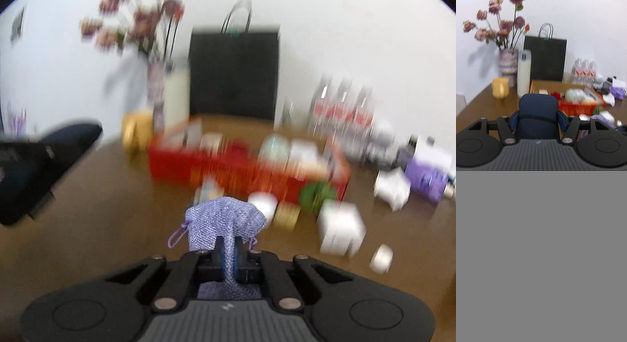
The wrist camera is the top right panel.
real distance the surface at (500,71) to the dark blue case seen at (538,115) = 52.4cm.
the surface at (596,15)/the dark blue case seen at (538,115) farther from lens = The surface at (596,15).
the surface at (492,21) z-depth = 54.2cm.
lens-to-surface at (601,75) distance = 68.4cm.
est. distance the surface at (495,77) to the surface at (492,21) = 43.5cm.
